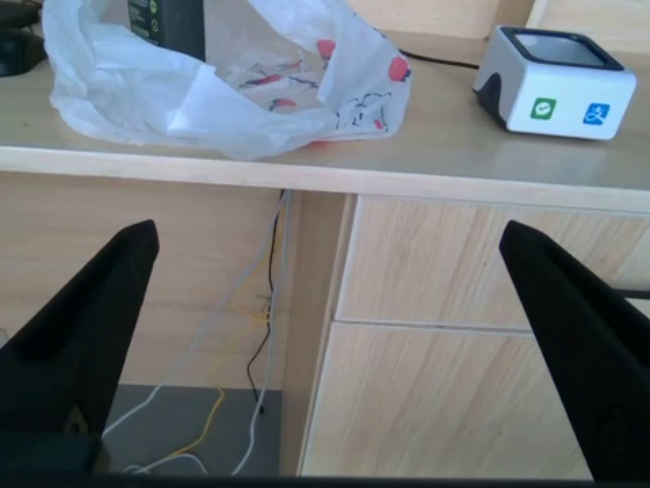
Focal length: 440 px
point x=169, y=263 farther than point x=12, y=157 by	65.0 cm
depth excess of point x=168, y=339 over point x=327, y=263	67.8 cm
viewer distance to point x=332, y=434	51.1 cm
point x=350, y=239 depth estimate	34.1 cm
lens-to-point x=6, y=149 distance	27.9 cm
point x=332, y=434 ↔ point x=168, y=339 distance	69.3 cm
